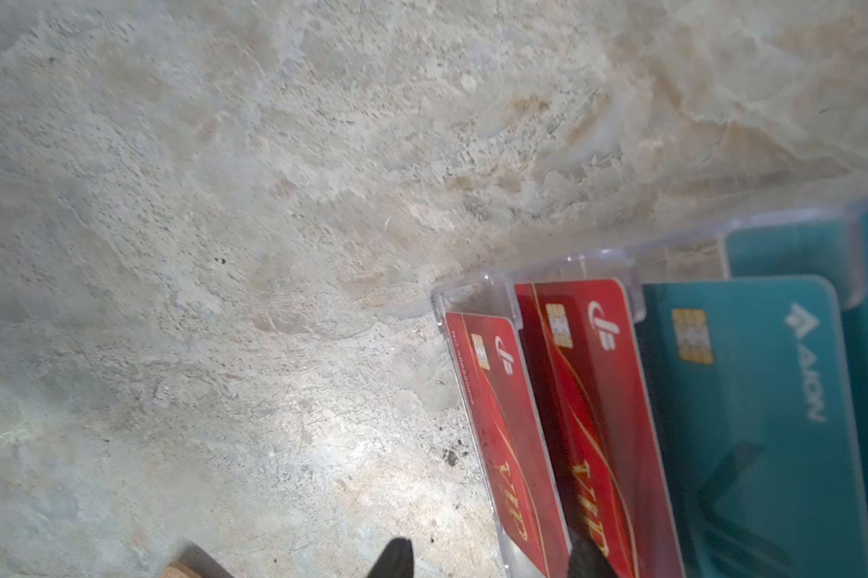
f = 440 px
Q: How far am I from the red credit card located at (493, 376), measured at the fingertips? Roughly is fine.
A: I'd put it at 0.05 meters.
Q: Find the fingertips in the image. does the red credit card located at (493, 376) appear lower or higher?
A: In the image, the red credit card located at (493, 376) appears higher than the fingertips.
